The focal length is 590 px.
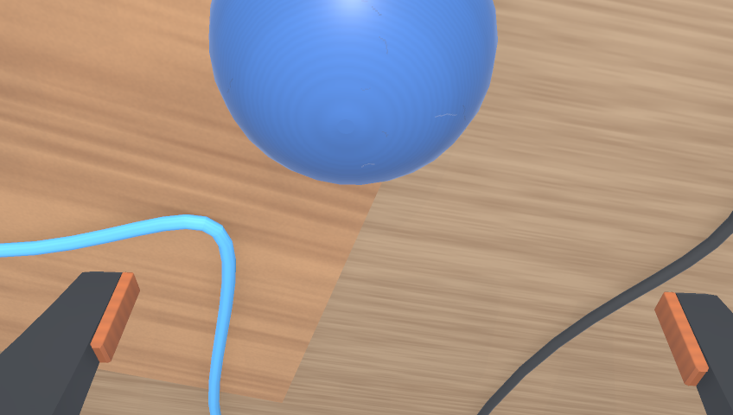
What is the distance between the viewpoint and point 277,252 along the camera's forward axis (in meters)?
0.143

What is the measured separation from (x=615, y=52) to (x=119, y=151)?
0.099 m

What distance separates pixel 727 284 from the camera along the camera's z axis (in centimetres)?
14.7

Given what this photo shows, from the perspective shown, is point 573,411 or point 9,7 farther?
point 573,411

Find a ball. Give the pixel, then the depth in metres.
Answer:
(353, 79), 0.066 metres

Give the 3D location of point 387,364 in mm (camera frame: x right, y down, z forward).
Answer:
(6, 47, 177)

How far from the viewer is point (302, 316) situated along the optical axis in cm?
16.1

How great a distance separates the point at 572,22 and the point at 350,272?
0.078m

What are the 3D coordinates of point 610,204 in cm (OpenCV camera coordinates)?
(5.4, -0.1, 13.0)

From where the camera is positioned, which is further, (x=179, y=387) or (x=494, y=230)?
(x=179, y=387)

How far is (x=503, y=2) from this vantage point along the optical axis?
0.100 metres

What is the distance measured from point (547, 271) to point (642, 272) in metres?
0.023

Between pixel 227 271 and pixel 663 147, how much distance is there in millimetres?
101

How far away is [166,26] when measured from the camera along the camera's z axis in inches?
4.09

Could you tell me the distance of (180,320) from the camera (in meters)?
0.164

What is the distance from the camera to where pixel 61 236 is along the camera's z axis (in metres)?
0.142

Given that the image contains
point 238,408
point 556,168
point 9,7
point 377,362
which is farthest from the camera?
point 238,408

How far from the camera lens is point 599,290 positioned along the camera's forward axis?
15.0 centimetres
